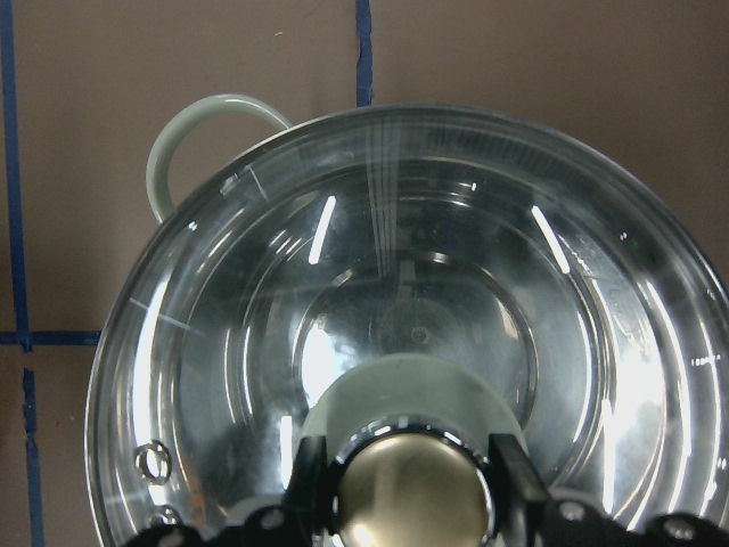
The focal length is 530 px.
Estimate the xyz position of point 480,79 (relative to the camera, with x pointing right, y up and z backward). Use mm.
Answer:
(69, 118, -321)

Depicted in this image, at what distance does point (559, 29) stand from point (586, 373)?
7.92 inches

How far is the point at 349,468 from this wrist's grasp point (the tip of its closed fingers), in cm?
2.8

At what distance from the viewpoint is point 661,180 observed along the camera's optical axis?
1.023ft

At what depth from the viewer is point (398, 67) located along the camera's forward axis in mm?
327

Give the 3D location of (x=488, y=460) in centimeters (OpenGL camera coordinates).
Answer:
(3.2, -5.0, -14.0)

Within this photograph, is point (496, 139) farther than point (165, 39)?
No

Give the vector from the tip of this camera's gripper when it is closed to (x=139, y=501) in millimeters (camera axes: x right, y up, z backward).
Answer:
(-102, -33, -49)

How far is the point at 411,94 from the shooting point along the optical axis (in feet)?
1.07

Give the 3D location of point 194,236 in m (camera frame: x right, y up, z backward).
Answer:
(-0.071, 0.015, -0.217)

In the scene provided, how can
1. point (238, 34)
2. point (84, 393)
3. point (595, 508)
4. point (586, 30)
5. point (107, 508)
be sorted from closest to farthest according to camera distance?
point (595, 508)
point (107, 508)
point (586, 30)
point (238, 34)
point (84, 393)

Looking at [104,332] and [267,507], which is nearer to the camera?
[267,507]

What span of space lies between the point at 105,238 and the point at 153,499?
204mm

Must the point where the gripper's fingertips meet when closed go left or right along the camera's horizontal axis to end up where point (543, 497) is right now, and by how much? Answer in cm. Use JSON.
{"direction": "right", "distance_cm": 2.8}

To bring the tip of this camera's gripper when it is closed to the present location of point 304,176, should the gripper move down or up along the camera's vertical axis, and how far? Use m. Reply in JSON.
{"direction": "up", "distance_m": 0.099}

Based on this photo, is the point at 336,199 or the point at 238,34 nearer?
the point at 336,199

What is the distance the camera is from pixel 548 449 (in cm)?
28.1

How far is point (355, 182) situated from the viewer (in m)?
0.24

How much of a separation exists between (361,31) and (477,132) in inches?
6.34

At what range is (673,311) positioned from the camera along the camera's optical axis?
0.672ft

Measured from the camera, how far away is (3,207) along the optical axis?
36.4 cm

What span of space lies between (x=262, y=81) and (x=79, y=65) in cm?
12.7

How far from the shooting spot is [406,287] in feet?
0.96

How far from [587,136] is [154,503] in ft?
0.97

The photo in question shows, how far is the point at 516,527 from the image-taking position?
126 millimetres

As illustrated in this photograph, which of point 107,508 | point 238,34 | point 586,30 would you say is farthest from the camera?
point 238,34

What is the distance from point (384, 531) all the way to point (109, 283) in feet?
0.96
